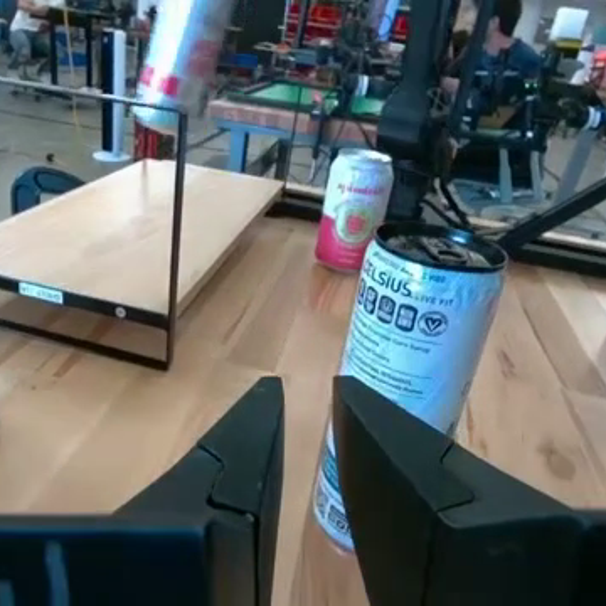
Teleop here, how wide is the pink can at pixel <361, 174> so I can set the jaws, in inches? 2.4 in wide.
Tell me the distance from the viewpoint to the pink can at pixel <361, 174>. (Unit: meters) Depth: 0.544 m.
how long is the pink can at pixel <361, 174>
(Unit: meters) About 0.127 m, I think.
